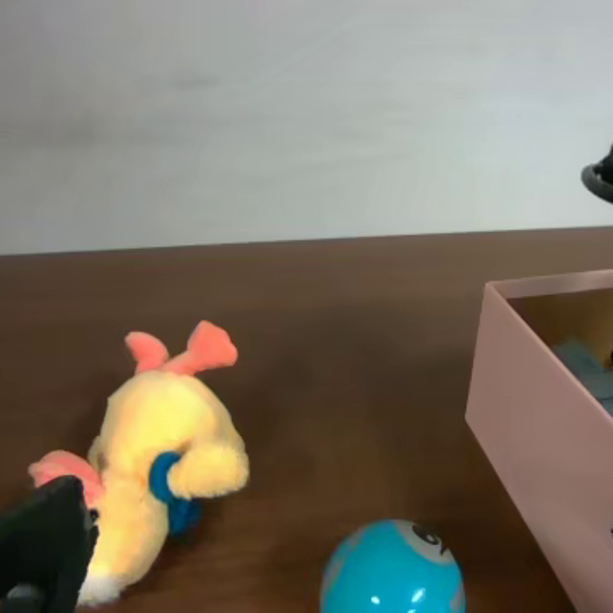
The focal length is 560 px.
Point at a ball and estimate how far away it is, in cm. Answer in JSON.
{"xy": [394, 571], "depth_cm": 20.7}
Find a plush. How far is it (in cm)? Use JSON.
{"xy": [166, 460], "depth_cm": 26.5}
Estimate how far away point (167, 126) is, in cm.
55.3
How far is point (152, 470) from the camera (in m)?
0.263
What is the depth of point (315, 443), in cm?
34.9
